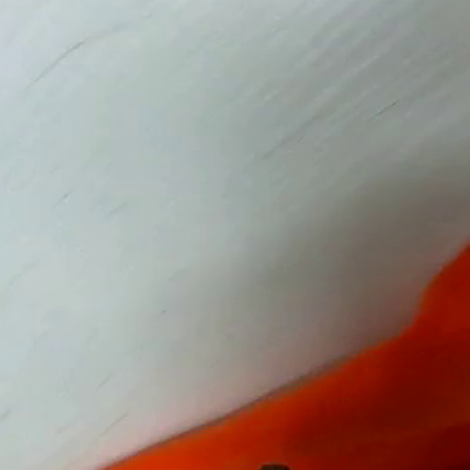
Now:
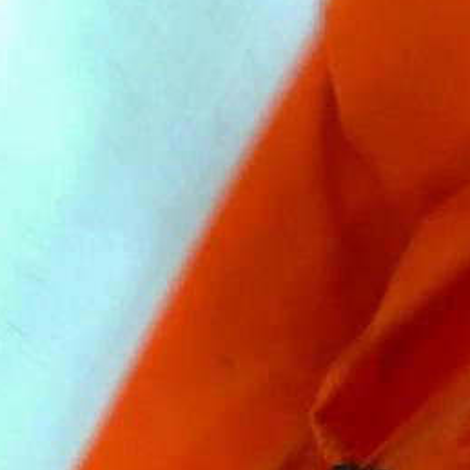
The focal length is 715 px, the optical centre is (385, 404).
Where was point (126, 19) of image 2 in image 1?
out of view
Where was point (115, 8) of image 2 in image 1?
out of view
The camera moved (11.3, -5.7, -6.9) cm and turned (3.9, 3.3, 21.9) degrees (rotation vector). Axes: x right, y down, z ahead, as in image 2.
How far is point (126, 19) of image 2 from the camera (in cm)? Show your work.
In image 1: out of view, so can't triangulate
Depth by eye ≈ 15.6 cm
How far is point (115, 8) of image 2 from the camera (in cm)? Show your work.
In image 1: out of view, so can't triangulate
Depth by eye ≈ 15.4 cm
